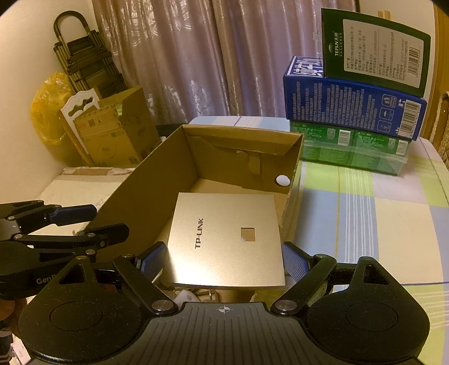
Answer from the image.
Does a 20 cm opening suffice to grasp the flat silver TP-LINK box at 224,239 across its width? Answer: yes
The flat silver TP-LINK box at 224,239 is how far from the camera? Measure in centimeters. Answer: approx. 14.1 cm
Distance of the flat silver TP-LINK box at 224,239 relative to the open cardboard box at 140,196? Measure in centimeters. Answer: approx. 20.3 cm
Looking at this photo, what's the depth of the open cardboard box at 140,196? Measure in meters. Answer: approx. 0.298 m
